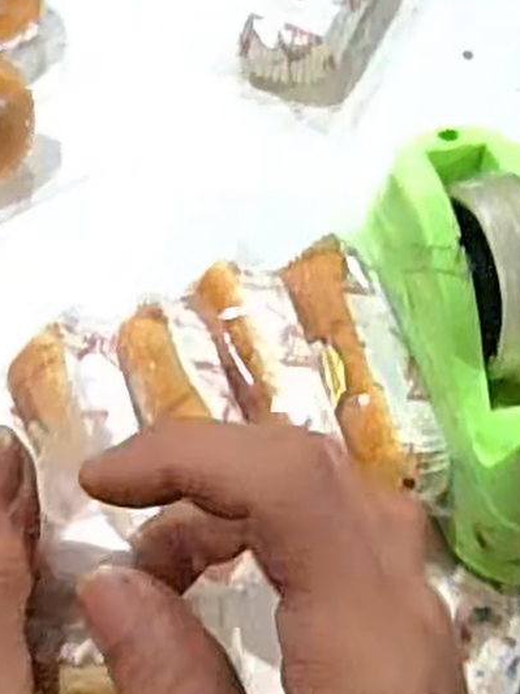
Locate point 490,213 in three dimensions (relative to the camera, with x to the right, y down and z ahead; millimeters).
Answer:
(100, -59, 434)

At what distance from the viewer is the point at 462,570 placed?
488 mm

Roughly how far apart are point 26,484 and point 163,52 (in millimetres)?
453

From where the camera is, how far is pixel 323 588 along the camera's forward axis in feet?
0.600

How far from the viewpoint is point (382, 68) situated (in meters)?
0.617

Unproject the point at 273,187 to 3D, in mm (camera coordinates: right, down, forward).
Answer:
(7, -96, 585)

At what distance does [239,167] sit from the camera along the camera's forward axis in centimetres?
59.1

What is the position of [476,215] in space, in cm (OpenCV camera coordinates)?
(9.5, -5.8, 43.9)

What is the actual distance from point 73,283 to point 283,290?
0.130 metres

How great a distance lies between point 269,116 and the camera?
60.2cm

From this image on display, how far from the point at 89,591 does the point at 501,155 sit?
34.3 cm

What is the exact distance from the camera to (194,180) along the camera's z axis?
585 mm

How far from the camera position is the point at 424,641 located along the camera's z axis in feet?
0.633

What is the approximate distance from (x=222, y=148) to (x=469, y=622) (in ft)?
0.989

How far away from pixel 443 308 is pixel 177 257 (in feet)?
0.580

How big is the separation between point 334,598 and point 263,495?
0.022 metres

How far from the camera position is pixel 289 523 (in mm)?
182

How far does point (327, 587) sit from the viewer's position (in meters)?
0.183
